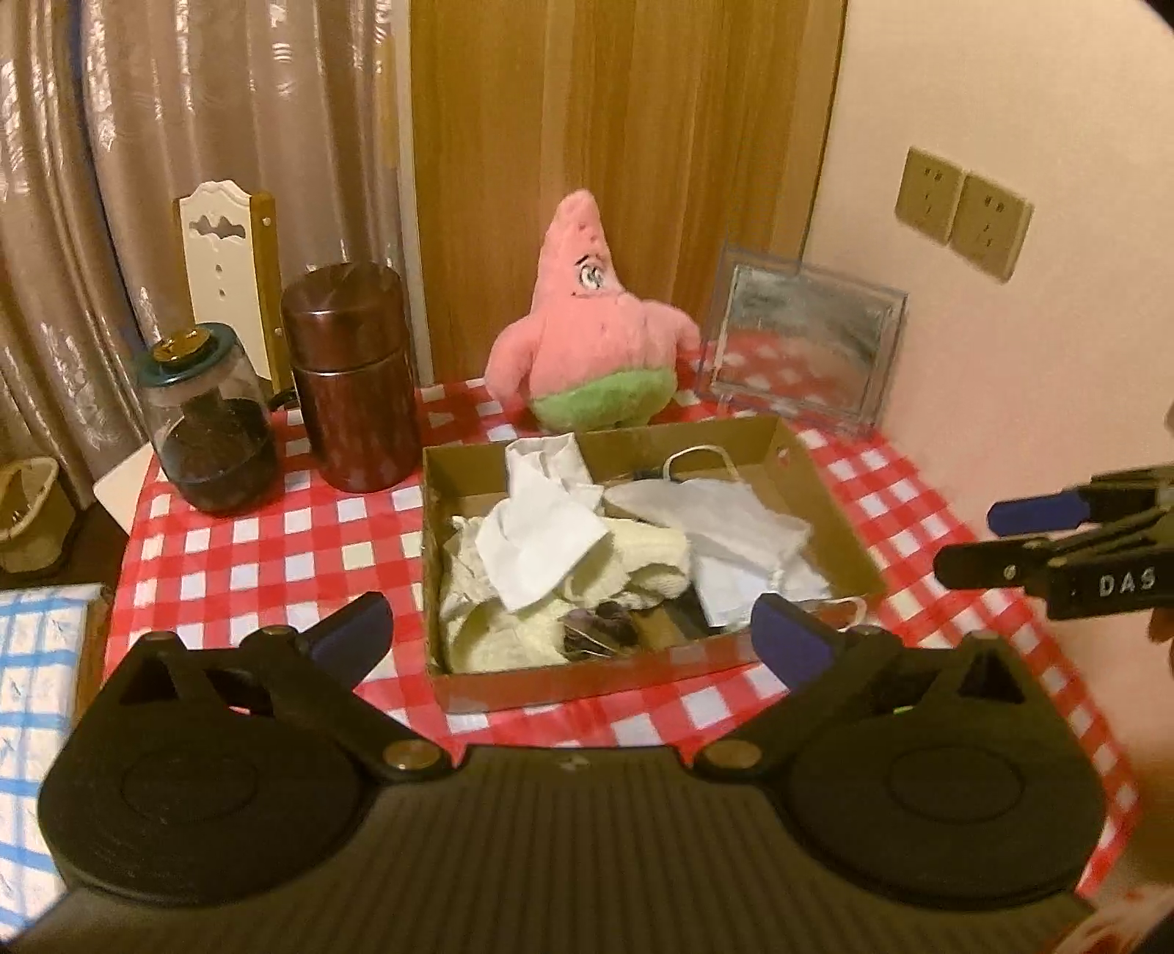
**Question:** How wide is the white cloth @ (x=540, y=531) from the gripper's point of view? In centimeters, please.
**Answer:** 10.7

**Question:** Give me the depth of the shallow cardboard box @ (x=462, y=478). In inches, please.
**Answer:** 19.1

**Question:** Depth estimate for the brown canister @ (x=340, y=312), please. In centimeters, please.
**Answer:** 39.3

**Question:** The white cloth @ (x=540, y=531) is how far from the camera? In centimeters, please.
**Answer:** 38.9

